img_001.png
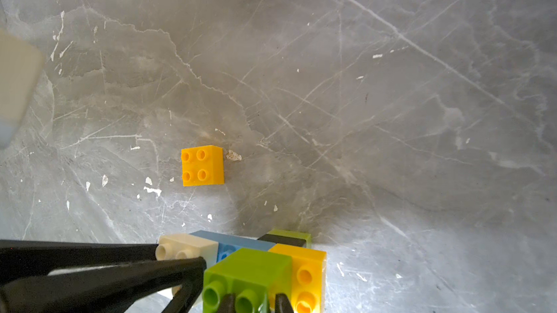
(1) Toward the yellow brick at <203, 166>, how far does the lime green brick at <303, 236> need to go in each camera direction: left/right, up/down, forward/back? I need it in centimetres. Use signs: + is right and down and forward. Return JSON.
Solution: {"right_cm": -7.6, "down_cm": -4.8, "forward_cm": 1.6}
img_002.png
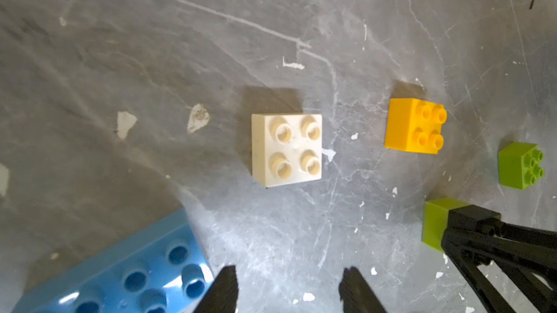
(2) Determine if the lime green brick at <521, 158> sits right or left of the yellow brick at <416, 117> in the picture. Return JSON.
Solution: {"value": "right"}
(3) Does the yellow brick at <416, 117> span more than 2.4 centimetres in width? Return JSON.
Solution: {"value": true}
